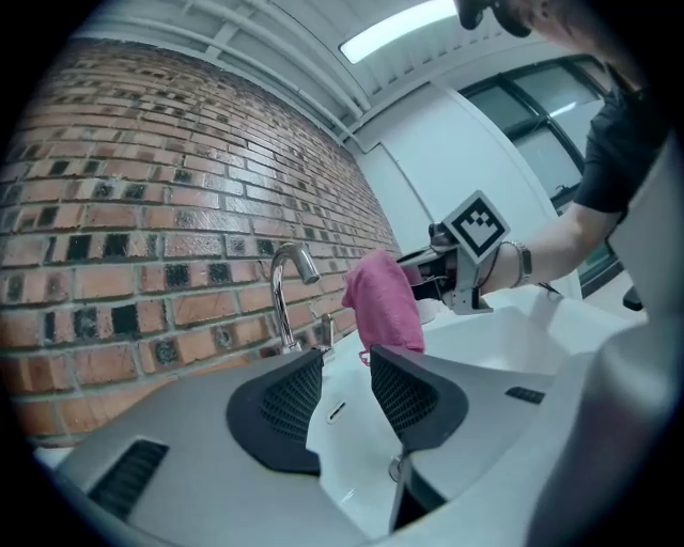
- the cloth at <383, 303> camera distance (centimetres): 18.1
- the faucet at <280, 293> camera distance (centimetres): 27.6
- point <453, 373> camera distance (centimetres): 6.2
- point <364, 147> camera distance (centimetres): 160.0
- point <450, 266> camera distance (centimetres): 18.0
- point <277, 187> camera distance (centimetres): 48.9
